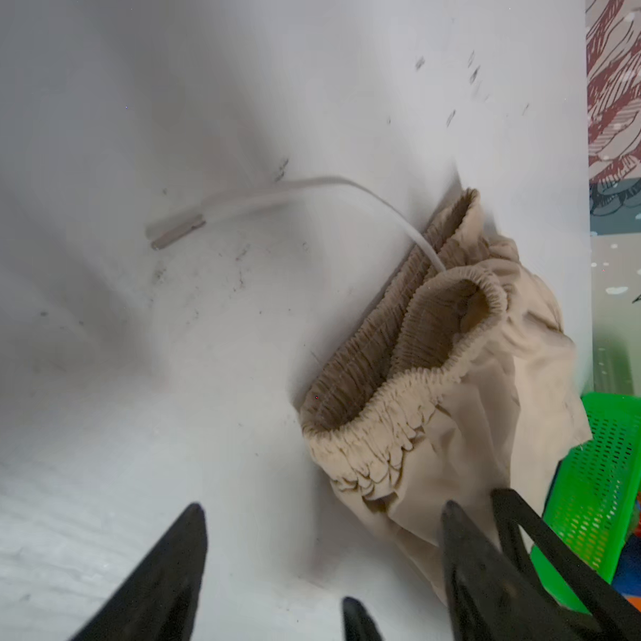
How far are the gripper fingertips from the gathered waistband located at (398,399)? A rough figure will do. Distance is 8 cm.
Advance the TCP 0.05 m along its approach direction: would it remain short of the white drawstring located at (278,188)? yes
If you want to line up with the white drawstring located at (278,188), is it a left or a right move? Looks like left.
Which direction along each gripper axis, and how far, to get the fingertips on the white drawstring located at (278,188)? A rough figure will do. It's 1 cm left, 6 cm up and 9 cm forward.
